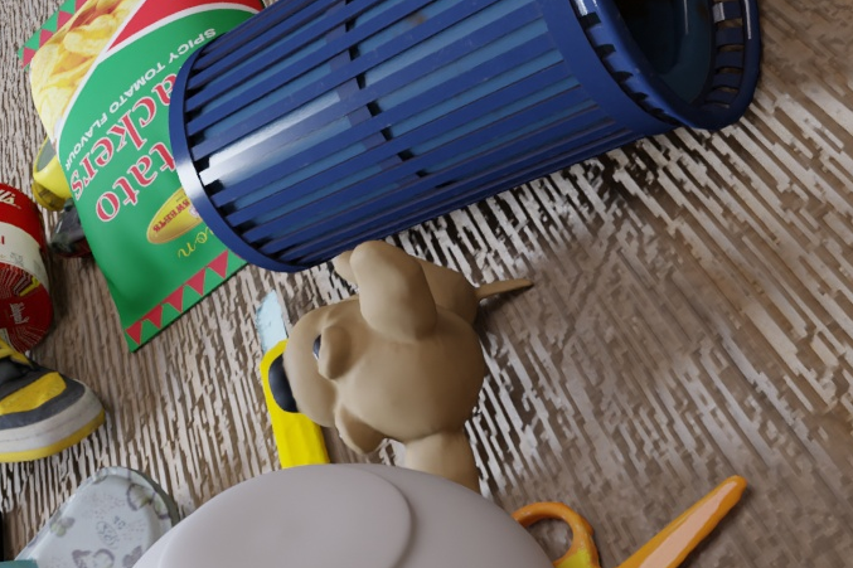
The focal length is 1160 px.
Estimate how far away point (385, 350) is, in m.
0.44
